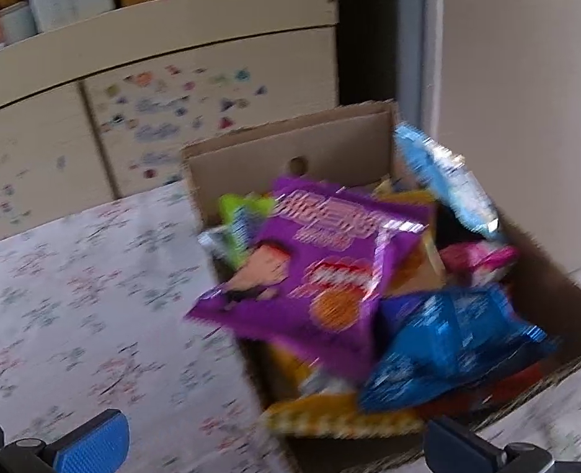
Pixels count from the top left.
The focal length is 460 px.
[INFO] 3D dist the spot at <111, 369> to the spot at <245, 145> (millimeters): 204
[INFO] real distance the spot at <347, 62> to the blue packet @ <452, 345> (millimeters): 514
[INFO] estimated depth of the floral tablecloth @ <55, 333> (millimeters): 333
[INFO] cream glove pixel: not in this picture
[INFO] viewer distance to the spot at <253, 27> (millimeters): 436
